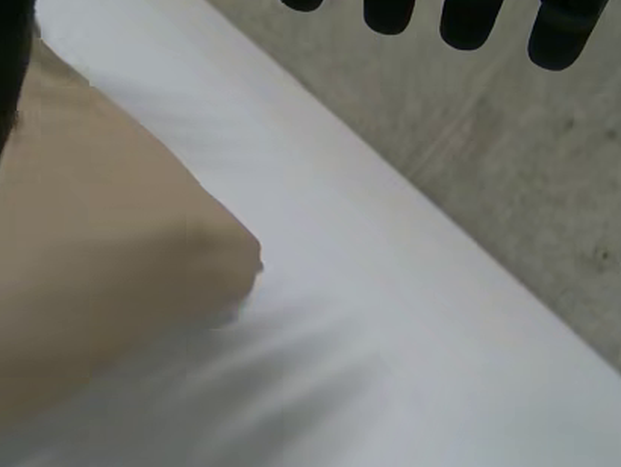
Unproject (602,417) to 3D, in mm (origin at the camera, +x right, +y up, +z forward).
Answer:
(233, -148, 483)

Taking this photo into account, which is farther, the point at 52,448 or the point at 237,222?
the point at 237,222

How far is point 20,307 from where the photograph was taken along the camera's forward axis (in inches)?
8.70

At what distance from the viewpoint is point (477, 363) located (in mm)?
424

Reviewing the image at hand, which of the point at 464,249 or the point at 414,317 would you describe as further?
the point at 464,249

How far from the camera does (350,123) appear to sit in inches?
28.91

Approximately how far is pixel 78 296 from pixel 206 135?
0.24m

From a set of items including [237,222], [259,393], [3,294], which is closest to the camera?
[3,294]

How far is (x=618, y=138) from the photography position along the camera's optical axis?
589 mm

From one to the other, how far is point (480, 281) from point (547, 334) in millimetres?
78

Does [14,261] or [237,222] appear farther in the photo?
[237,222]

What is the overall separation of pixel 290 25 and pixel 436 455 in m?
0.60

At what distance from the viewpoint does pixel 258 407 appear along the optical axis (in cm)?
26.2

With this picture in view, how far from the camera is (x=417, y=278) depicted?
0.48 metres

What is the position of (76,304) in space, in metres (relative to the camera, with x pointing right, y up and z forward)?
(-0.096, -0.029, 0.239)

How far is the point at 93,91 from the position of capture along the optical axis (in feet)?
1.24

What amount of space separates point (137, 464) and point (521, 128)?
1.793ft

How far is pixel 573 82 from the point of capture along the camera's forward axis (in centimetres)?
60.5

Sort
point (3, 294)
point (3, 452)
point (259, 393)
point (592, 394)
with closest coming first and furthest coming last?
1. point (3, 452)
2. point (3, 294)
3. point (259, 393)
4. point (592, 394)

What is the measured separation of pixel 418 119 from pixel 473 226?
13.7cm

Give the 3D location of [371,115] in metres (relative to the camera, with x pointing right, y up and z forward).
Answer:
(0.072, 0.139, 0.720)

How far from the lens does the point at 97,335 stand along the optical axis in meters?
0.24

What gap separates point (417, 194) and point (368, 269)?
10.12 inches
